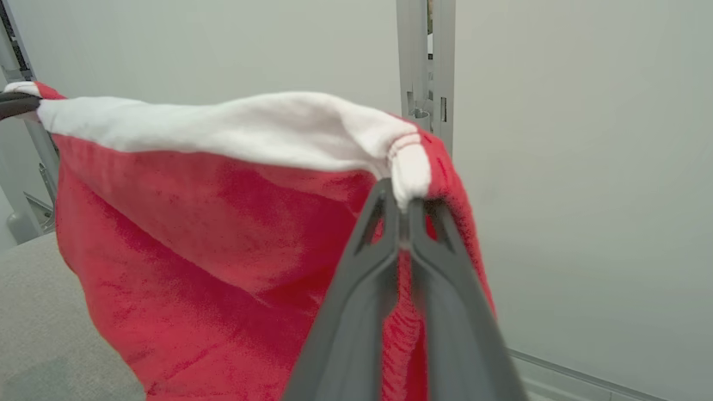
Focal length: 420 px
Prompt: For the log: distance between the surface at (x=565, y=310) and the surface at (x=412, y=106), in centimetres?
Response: 36

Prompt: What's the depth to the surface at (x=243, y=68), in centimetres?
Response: 69

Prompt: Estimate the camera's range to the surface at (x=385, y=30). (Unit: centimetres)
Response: 54

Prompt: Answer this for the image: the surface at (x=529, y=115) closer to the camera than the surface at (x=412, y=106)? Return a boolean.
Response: True

